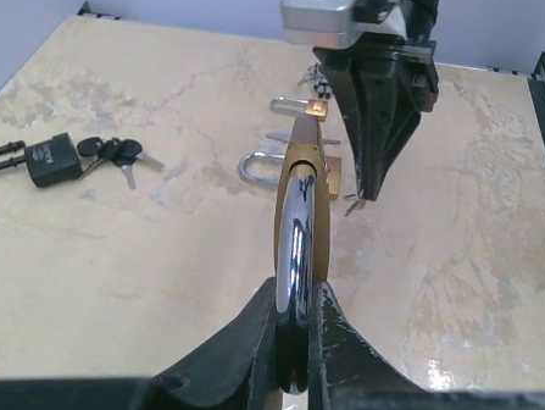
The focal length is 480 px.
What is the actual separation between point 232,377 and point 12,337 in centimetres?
41.9

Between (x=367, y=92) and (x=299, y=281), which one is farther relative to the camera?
(x=367, y=92)

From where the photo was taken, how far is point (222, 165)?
0.56m

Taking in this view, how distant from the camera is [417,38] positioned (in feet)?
1.05

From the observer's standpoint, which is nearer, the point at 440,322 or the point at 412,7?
the point at 412,7

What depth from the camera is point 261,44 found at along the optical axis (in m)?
0.72

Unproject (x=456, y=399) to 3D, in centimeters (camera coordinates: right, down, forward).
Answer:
(1.3, 1.4, 3.2)

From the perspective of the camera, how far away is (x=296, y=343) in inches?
4.28

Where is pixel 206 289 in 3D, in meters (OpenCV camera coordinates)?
(-0.061, 0.079, 0.453)

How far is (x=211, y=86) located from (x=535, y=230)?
444 mm

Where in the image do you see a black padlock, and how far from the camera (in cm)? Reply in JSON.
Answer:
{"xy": [49, 159], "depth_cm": 52.6}

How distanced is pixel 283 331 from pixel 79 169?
478mm

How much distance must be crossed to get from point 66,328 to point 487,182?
1.524ft

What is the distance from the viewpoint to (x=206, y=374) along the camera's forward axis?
0.261 feet

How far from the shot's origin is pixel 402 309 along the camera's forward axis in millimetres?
436

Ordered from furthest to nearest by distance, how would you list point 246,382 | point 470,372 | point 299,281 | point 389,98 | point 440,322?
point 440,322
point 470,372
point 389,98
point 299,281
point 246,382

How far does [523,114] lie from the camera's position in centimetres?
62.0

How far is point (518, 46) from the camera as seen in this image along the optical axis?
706 mm
